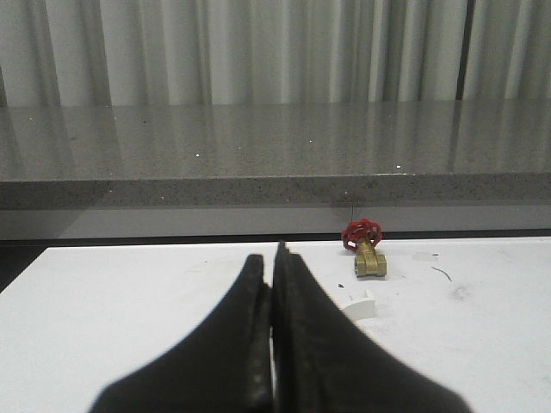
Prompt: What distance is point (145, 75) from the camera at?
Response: 112.9 cm

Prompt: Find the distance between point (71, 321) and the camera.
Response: 42.8 cm

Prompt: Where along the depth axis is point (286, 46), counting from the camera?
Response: 111.5 cm

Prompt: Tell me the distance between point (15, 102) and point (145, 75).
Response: 33.7 cm

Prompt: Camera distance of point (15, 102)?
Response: 110.5 cm

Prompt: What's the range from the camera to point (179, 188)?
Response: 56.4 cm

